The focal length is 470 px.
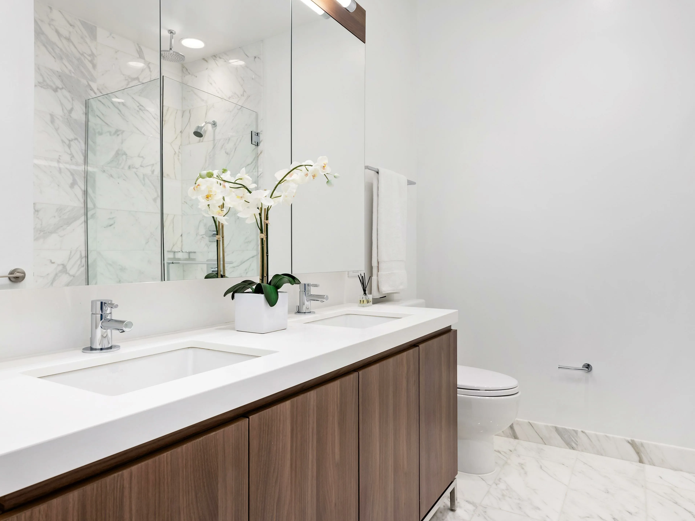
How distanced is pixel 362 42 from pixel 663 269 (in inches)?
70.7

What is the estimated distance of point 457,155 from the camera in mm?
2729

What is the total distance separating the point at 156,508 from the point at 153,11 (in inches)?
47.0

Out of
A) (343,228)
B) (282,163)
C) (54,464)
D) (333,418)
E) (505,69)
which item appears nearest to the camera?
(54,464)

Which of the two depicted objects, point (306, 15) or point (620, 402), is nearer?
point (306, 15)

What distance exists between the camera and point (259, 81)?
5.26ft

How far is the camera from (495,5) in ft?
8.59

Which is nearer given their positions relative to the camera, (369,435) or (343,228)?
(369,435)

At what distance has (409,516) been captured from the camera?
4.63ft

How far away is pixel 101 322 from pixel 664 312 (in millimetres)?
2364

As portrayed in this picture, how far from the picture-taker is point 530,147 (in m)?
2.51

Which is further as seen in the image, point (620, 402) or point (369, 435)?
point (620, 402)

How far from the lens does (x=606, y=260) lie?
232cm

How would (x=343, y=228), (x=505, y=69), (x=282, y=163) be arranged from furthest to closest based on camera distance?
(x=505, y=69) > (x=343, y=228) > (x=282, y=163)

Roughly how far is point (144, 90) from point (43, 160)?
0.34 meters

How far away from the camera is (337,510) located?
1046 millimetres

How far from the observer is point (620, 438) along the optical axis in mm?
2278

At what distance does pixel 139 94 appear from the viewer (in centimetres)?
119

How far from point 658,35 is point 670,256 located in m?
1.05

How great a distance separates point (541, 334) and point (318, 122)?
5.26ft

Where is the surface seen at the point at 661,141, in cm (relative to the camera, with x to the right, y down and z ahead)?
(149, -57, 220)

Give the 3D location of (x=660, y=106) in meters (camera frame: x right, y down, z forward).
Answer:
(1.49, -0.73, 2.20)

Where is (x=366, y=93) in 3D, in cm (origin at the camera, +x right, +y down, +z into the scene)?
(9, -84, 235)
